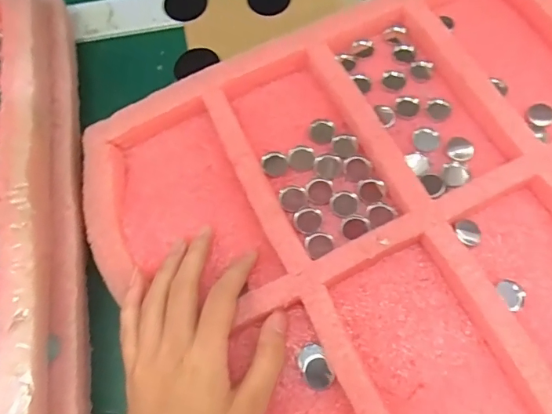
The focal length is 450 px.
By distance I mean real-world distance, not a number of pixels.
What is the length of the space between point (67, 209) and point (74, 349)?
86mm

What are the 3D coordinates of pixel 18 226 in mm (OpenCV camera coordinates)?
(-138, 11, 242)

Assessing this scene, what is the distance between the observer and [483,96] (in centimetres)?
30.2

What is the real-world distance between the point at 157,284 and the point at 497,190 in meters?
0.211

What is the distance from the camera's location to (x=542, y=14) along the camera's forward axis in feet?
1.061

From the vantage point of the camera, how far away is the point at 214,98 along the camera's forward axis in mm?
312

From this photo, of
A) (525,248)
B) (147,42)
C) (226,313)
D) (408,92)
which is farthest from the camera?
(147,42)

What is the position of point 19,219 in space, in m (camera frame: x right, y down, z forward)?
(-0.139, 0.007, 0.245)

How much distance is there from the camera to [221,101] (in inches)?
12.25

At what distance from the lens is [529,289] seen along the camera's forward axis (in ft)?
0.864

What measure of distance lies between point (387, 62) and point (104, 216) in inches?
9.03

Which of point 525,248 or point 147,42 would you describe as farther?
point 147,42

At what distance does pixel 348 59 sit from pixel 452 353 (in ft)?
0.707

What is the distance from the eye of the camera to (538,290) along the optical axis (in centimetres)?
26.3

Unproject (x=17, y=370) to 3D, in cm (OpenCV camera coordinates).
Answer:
(-12.5, 7.9, 21.8)

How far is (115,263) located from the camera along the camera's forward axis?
0.900 feet

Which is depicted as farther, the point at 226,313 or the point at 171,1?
the point at 171,1

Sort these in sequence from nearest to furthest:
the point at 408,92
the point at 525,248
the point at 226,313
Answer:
the point at 226,313, the point at 525,248, the point at 408,92

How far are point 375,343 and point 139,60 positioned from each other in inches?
11.12

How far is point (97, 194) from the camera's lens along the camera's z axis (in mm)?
295

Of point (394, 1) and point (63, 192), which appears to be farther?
point (394, 1)

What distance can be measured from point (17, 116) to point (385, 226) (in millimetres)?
233

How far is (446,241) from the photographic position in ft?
0.858
